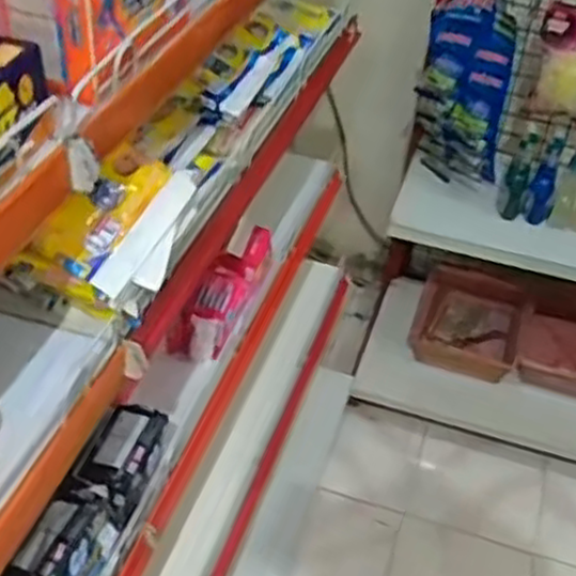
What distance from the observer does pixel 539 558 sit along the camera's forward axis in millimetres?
1626

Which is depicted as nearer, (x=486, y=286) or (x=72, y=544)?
(x=72, y=544)

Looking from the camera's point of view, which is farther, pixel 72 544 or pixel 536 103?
pixel 536 103

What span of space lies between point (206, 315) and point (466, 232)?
757 millimetres

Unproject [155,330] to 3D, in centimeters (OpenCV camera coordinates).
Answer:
(-18.8, 6.1, 113.2)

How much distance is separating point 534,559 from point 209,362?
0.956 m

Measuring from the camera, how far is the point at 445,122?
1649 millimetres

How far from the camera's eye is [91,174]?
0.616 meters

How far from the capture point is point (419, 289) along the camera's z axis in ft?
6.702

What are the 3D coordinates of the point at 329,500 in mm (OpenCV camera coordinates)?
(91, 459, 1685)

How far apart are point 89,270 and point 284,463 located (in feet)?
3.533

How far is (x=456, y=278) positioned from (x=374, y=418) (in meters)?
0.455

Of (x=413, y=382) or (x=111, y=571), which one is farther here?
(x=413, y=382)

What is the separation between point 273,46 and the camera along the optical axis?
1.053 metres

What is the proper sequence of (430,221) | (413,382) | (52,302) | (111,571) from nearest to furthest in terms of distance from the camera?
(52,302) → (111,571) → (430,221) → (413,382)

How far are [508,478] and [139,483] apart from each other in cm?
112.8

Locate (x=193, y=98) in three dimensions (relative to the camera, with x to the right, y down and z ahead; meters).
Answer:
(-0.106, -0.214, 0.909)

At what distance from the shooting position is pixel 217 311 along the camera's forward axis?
3.475ft

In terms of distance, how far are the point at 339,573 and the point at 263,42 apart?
1.062m

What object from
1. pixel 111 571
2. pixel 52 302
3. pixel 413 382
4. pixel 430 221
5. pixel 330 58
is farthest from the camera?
pixel 413 382

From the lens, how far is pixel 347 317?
2.097 m

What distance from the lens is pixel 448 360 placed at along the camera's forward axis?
1858 mm

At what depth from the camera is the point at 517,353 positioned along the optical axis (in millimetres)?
1840
